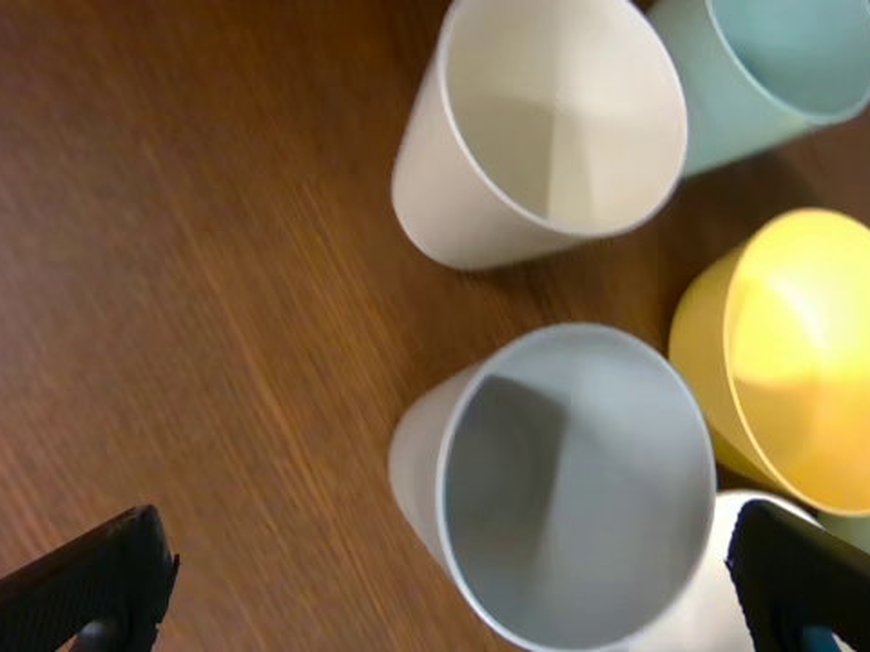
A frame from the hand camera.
Operator: Along the camera's left-right direction, which way would the pale green cup @ x=774, y=57 have to move to get farther from the pale grey cup @ x=553, y=451: right or left?
a) right b) left
Robot: a)
Operator: Which piece, left or right, would the pale green cup @ x=774, y=57 land in if the picture were sliced top to bottom at a point between the pale green cup @ x=774, y=57 and the pale grey cup @ x=553, y=451?
a) left b) right
Robot: b)
Operator: Which side of the photo, top or bottom, should a crop start from so that the pale green cup @ x=774, y=57 disappears before the pale grey cup @ x=553, y=451?
a) top b) bottom
Robot: a)
